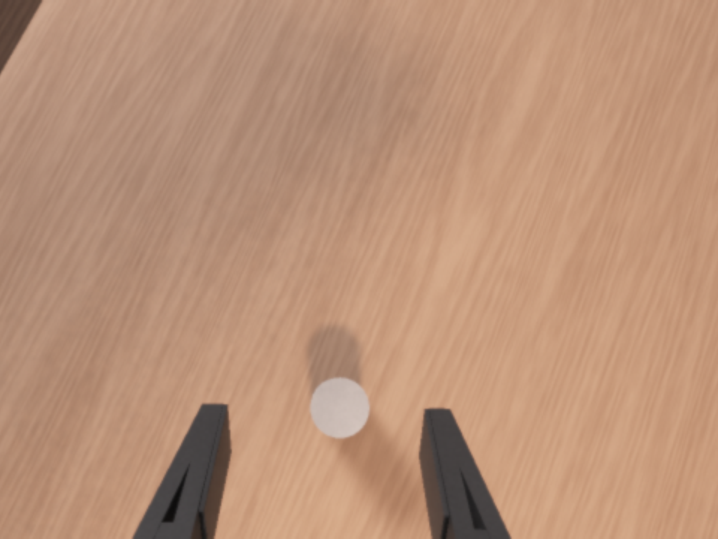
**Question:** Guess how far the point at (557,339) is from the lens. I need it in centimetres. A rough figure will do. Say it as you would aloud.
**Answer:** Thirty-nine centimetres.

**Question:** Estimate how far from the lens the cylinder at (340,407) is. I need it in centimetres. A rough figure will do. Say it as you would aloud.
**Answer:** Thirty-two centimetres.

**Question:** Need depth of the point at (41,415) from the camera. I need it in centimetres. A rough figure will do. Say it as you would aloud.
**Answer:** Thirty-six centimetres.

